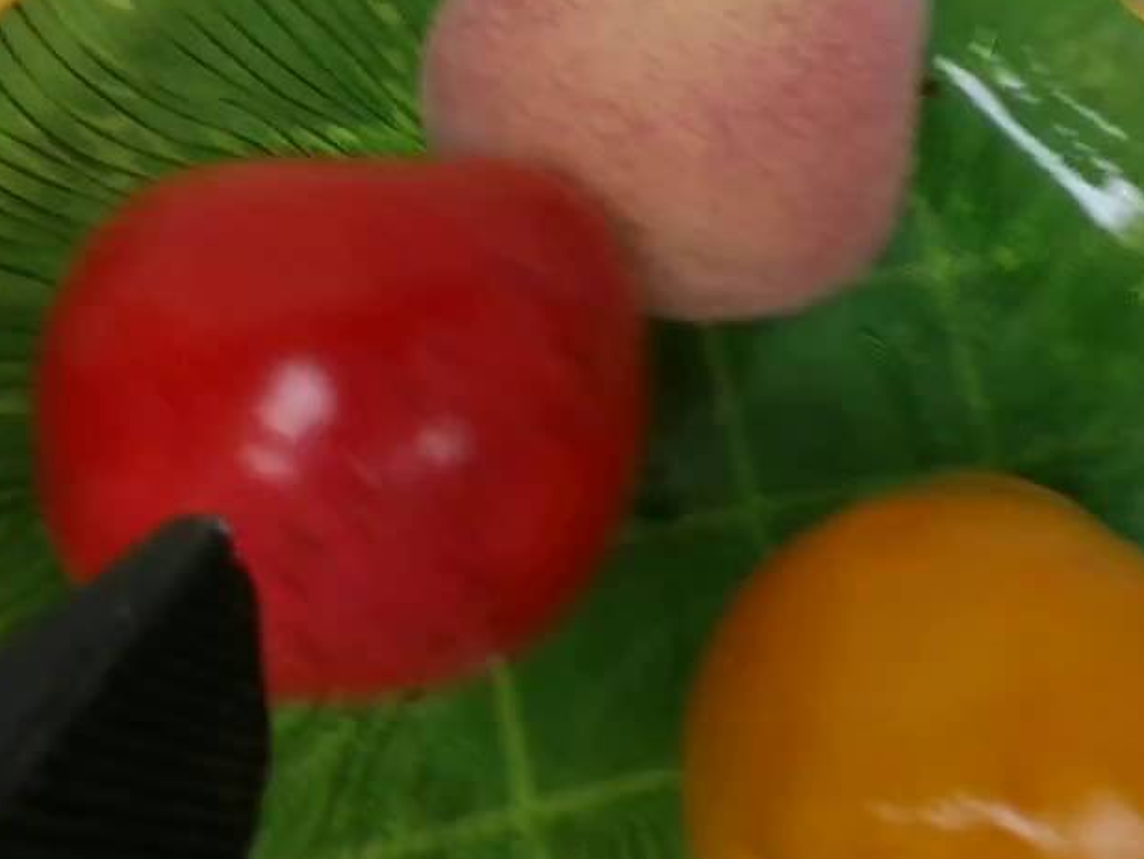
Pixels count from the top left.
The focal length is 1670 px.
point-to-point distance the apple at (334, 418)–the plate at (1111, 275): 16.6 centimeters.
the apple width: 7.3 centimeters.
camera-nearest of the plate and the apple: The apple.
